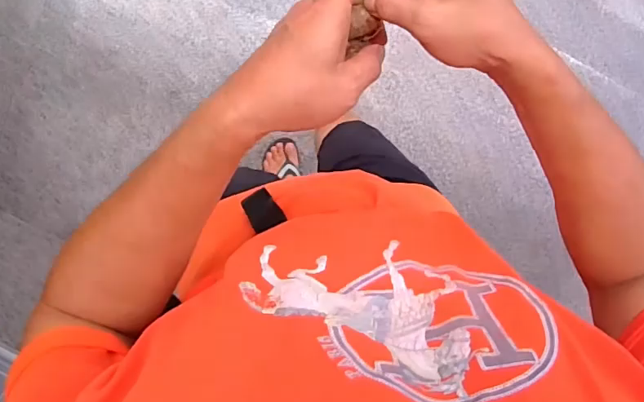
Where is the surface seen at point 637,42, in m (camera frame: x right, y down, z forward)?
(1.350, -0.586, 1.737)

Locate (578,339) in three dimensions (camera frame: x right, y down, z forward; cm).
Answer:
(16.3, 9.5, 28.4)

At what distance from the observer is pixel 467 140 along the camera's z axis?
1.44 meters

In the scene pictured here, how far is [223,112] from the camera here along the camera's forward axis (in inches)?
12.31

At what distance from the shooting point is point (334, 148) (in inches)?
34.83

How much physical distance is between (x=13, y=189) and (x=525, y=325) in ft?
4.90

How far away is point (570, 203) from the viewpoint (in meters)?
0.36

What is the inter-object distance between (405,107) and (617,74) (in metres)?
0.97

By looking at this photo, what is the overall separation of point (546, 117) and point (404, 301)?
0.16 metres

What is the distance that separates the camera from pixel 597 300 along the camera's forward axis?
38.0cm

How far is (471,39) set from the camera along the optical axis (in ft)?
0.99

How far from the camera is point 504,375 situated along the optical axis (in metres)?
0.25

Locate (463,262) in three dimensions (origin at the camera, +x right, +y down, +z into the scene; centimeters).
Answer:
(11.2, 5.1, 38.6)

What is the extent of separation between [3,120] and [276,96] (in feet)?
4.42

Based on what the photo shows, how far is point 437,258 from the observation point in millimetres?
386

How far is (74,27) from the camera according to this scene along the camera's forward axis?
4.142ft
